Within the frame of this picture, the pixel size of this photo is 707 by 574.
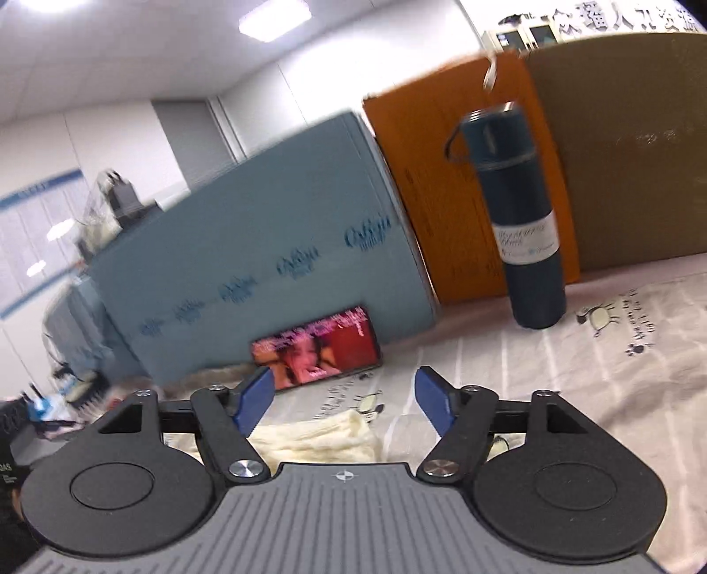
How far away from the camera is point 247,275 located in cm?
38.4

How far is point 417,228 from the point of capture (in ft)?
1.285

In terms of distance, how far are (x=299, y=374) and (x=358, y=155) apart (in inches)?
10.22

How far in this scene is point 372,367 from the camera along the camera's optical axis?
0.369 meters

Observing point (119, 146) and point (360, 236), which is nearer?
point (360, 236)

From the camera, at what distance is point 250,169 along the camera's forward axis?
0.324 metres

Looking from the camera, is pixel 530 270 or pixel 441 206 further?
pixel 441 206

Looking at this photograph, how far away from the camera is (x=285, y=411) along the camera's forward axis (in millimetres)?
357

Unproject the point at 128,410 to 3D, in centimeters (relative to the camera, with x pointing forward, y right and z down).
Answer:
(7.1, -6.0, 3.0)

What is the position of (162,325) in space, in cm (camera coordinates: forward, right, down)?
(43.5, -28.3, 3.9)

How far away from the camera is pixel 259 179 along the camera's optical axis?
1.081 feet

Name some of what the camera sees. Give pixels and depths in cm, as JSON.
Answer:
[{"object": "phone", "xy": [316, 349], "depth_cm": 38.2}, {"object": "cream knit garment", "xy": [316, 435], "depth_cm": 27.1}, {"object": "orange panel", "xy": [433, 186], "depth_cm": 35.4}, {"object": "dark blue vacuum bottle", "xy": [522, 221], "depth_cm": 25.8}, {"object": "blue foam board", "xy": [265, 230], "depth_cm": 35.6}, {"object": "printed bedsheet", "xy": [575, 380], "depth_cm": 21.2}]

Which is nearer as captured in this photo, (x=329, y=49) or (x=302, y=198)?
(x=302, y=198)

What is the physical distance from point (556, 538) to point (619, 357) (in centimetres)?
25.4

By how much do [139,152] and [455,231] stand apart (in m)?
3.050

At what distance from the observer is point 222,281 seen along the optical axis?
39.0 centimetres

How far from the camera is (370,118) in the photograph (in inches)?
13.31

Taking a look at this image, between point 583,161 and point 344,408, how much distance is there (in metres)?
0.371
